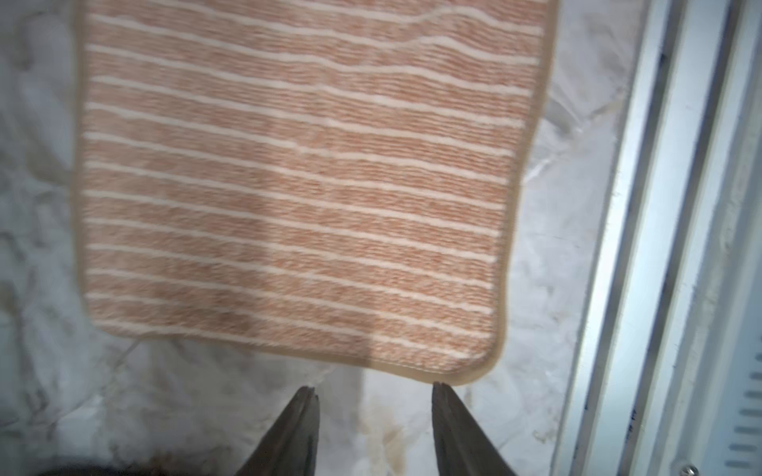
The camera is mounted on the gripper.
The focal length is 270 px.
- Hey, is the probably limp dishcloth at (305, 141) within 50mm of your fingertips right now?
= Nope
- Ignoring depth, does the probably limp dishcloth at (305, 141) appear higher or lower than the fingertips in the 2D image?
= Higher
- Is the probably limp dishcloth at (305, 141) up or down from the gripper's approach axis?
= Up
